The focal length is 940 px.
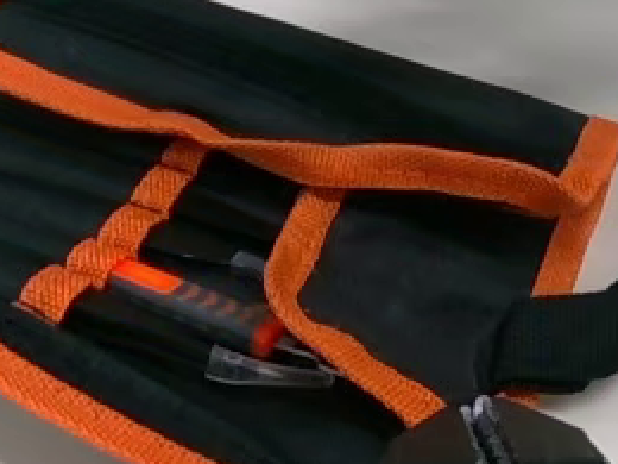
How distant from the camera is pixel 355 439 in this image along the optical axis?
0.169 m

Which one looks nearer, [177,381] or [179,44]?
[177,381]

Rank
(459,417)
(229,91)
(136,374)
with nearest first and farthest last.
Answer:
(459,417) → (136,374) → (229,91)

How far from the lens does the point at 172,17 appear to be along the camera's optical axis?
0.252m

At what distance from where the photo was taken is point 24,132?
0.770 ft

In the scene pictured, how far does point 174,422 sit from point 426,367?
0.049m

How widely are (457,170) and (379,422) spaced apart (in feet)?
0.204

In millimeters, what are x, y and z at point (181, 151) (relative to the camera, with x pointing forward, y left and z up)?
(225, 29, 18)

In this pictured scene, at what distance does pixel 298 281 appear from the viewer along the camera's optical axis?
198 millimetres

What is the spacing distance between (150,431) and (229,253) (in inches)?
2.09

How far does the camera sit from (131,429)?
162 mm

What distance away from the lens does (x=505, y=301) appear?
0.194 m

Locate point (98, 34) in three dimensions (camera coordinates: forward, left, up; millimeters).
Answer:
(253, 53, 50)

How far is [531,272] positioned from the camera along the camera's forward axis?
0.200 meters

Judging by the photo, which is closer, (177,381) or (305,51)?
(177,381)

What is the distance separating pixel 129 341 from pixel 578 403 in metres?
0.090

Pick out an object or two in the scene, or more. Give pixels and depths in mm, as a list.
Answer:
- tweezers (198, 298): 193 mm

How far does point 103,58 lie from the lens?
245 millimetres
